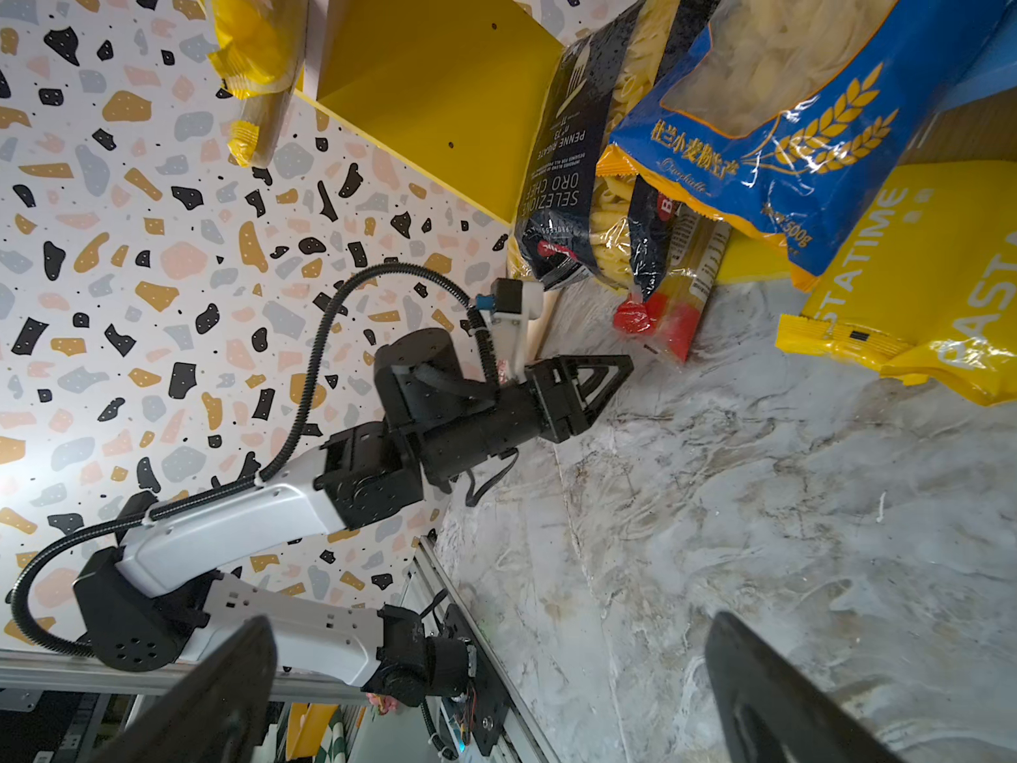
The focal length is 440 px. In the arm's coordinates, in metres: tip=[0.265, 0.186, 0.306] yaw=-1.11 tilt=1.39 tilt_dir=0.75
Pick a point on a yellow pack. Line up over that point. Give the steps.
Yellow pack: pixel (971, 286)
Where the gripper would land: (987, 742)
Offset right in the picture: about 0.118 m (measured in the arm's xy plane; from this camera angle, the point appears left of the landing spot)
Offset up in the picture: about 0.164 m
Picture right, in the arm's axes = (cos(yaw), sin(yaw)) = (cos(-1.11), sin(-1.11)) = (0.445, -0.896)
Picture up, in the arm's axes = (-sin(yaw), cos(yaw)) = (0.896, 0.445)
Move = offset right * picture right + offset up * picture up = 0.118 * (0.445, -0.896) + 0.164 * (0.896, 0.445) = (0.199, -0.033) m
Goal = tip + move = (0.265, 0.186) + (0.199, -0.033) = (0.464, 0.153) m
Distance to move = sqrt(0.199^2 + (-0.033)^2) = 0.202 m
Already lined up (within 0.02 m)? 0.202 >= 0.02, so no
